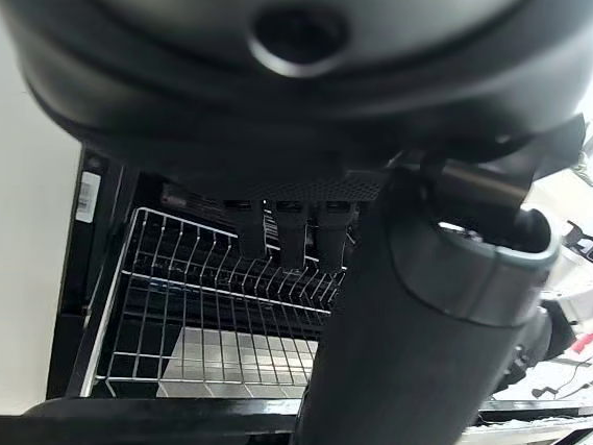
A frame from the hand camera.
1. From where the camera is, is the spot at pixel (170, 140) the more distant one compared to the spot at pixel (102, 191)? (yes/no)
No.
2. From where the camera is, is the spot at pixel (300, 213) the more distant one compared to the spot at pixel (314, 401)? (yes/no)
Yes.
3. From where the camera is, is the spot at pixel (24, 280) the more distant one compared to the spot at pixel (475, 364)? (yes/no)
Yes.
